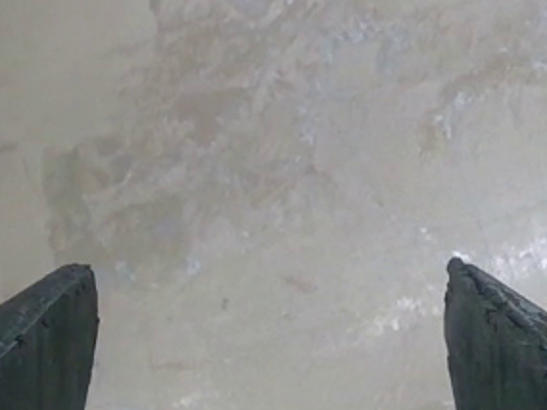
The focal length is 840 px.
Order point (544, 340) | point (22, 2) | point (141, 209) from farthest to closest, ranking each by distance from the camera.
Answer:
point (22, 2)
point (141, 209)
point (544, 340)

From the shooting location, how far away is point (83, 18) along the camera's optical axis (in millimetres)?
431

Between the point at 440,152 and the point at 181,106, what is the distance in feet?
0.420

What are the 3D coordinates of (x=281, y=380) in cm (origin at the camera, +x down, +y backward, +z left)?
(7.7, -37.7, -0.3)

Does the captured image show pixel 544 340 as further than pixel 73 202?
No

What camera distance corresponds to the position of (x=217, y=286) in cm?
39.1

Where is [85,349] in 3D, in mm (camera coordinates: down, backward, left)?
(24, -141, 31)

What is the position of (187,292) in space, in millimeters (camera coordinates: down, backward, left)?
(40, -395, 40)

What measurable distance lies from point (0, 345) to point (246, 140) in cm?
30.1

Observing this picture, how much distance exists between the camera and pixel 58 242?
41.6 centimetres

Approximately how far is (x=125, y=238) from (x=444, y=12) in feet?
0.609

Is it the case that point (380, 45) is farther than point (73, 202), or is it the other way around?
point (73, 202)

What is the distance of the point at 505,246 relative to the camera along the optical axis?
359 mm

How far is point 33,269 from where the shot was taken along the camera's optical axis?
41.8 cm

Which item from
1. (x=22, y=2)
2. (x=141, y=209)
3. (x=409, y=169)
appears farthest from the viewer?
(x=22, y=2)

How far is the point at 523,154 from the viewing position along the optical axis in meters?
0.362

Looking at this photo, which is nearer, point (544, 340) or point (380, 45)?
point (544, 340)

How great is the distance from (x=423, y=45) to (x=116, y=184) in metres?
0.163

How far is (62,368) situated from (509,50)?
0.294 meters

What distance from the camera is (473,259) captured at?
0.362m

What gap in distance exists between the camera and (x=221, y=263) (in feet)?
1.287

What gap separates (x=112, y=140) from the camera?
0.416 meters

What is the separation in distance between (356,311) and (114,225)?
0.412 ft
